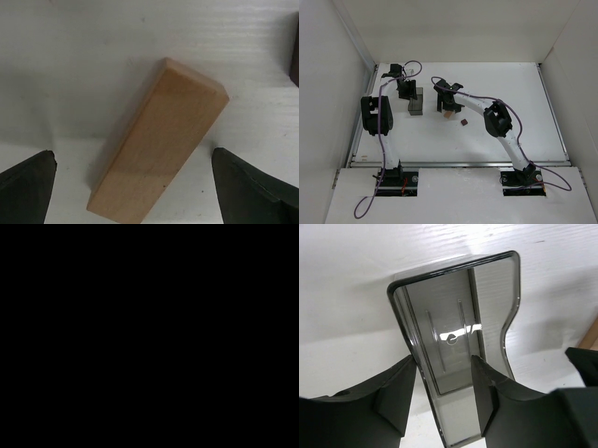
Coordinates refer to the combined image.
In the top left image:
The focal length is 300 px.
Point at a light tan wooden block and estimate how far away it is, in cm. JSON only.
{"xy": [157, 144], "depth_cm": 13.5}
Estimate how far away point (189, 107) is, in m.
0.125
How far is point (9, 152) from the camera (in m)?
0.158
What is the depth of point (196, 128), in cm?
12.9
